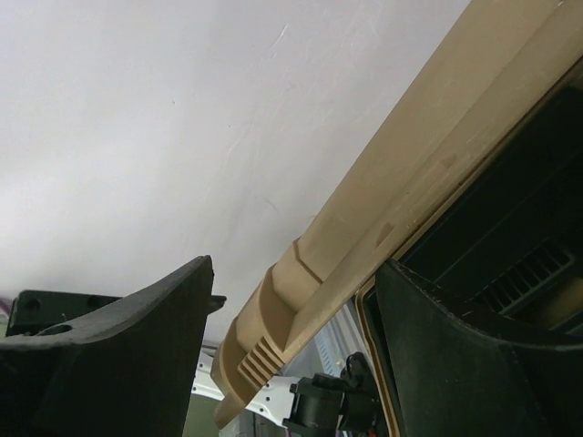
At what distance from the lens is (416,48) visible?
0.629 meters

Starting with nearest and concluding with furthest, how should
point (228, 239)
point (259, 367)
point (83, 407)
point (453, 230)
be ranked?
point (83, 407)
point (259, 367)
point (453, 230)
point (228, 239)

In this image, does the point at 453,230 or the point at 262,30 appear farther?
the point at 262,30

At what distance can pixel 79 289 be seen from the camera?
2.497 ft

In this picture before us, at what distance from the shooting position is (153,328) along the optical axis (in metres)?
0.088

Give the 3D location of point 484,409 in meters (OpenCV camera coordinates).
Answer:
(0.036, 0.036, 0.067)

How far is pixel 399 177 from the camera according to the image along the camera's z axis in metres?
0.159

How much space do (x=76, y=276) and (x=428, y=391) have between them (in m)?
0.828

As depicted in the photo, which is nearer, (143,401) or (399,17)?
(143,401)

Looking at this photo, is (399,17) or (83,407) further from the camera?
(399,17)

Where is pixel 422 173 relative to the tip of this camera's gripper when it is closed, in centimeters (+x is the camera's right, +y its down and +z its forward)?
(5.6, -3.7, 0.4)

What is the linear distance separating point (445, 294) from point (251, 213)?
658 mm

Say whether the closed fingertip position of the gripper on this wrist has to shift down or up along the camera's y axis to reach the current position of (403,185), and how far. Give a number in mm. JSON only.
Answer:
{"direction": "up", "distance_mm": 33}

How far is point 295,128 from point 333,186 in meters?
0.146

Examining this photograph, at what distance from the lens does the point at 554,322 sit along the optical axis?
26.6 cm

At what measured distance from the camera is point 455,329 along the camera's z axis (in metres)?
0.075

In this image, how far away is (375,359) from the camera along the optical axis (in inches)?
14.72

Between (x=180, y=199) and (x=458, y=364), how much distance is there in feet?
2.233

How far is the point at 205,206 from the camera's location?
0.714 m

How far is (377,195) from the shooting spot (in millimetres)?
164

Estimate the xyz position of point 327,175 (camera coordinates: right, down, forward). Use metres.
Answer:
(0.064, -0.093, 0.724)

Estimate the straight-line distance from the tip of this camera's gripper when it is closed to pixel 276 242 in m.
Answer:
0.635

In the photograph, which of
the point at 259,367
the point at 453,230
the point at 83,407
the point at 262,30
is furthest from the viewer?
the point at 262,30

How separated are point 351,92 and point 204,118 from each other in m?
0.269

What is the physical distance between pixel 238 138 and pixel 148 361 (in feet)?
1.986

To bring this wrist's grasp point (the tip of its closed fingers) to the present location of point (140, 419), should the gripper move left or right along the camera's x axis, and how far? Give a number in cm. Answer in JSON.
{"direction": "left", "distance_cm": 3.5}

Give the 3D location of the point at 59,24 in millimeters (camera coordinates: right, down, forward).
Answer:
(-351, -293, 523)
